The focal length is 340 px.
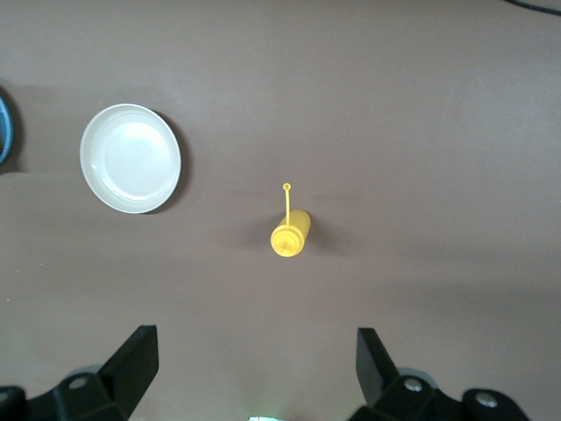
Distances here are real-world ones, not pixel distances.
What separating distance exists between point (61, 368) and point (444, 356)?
80.9 centimetres

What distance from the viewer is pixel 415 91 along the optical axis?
556 millimetres

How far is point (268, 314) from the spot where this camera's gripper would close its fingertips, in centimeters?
51.6

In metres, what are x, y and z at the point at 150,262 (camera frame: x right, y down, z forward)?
(-0.265, 0.101, 0.677)

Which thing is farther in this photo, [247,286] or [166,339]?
[166,339]

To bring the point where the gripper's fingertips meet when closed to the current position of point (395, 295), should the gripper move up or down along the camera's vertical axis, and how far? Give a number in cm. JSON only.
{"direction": "down", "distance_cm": 9.2}

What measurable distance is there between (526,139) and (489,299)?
27.7cm

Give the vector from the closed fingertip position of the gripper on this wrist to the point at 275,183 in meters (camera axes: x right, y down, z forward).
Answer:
(-0.002, -0.111, 0.451)

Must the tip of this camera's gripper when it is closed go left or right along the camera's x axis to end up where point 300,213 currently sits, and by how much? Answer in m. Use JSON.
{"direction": "right", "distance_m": 0.040}

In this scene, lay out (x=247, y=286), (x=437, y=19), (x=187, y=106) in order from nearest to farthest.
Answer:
1. (x=437, y=19)
2. (x=187, y=106)
3. (x=247, y=286)

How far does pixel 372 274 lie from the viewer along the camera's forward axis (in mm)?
616

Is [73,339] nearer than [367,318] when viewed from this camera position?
No

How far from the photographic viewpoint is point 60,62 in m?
0.633

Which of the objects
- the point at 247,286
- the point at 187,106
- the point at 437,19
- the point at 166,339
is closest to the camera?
the point at 437,19

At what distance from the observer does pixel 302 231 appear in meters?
0.505

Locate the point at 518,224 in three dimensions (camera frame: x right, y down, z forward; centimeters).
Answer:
(39.7, 2.0, 56.6)

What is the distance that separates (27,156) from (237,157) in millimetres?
437

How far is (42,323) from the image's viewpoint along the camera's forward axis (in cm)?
73.9

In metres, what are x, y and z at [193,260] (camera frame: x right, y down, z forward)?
(-0.175, 0.096, 0.664)

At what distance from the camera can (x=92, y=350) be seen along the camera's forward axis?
28.81 inches

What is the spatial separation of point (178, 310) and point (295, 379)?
0.896ft

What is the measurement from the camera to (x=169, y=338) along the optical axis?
700 millimetres

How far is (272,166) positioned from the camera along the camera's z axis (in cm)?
61.0

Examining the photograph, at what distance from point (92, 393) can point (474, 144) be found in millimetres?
611

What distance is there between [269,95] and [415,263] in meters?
0.393

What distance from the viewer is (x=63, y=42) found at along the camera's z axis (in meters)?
0.626

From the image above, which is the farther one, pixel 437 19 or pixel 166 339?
pixel 166 339
